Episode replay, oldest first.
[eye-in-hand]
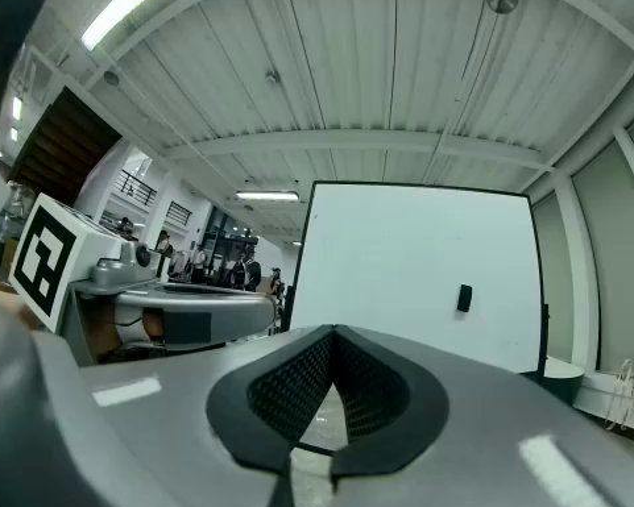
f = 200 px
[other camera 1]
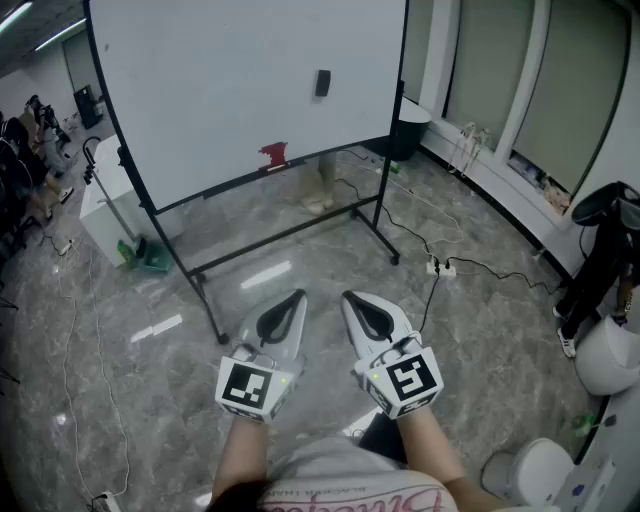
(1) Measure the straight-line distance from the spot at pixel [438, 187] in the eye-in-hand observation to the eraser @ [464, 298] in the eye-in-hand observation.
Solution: Around 19.8 inches.
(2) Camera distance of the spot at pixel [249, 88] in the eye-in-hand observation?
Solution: 60.0 inches, roughly.
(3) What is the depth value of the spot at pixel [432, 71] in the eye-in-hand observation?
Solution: Maybe 39.2 inches.
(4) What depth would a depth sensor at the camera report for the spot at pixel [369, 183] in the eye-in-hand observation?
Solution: About 34.7 inches.
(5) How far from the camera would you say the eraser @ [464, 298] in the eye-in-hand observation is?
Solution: About 25.6 inches from the camera.
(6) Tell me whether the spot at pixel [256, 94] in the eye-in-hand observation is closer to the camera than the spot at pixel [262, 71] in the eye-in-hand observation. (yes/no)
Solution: no
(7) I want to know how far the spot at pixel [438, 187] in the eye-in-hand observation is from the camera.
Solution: I'd say 30.7 inches.
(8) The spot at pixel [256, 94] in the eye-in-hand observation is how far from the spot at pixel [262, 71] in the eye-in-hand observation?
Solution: Estimated: 11.0 inches.
